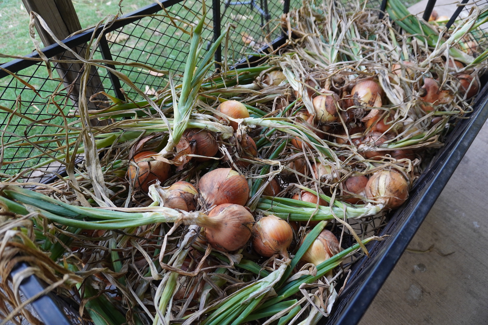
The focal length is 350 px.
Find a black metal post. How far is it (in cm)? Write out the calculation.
Pixel: (111, 75)
Edges: (101, 37), (122, 100)
Span in pixels = √((122 - 101)² + (100 - 37)²) = 66 px
Actual span ≈ 12.7 cm
Depth = focal length × actual span / span in pixels = 350 × 12.7 / 66 = 67.3 cm
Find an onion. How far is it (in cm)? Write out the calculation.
Pixel: (223, 187)
Edges: (198, 185), (248, 189)
Span in pixels = √((248 - 198)² + (189 - 185)²) = 50 px
Actual span ≈ 7.9 cm
Depth = focal length × actual span / span in pixels = 350 × 7.9 / 50 = 55.3 cm
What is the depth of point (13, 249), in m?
0.344
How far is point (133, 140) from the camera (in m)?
0.617
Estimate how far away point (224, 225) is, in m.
0.493
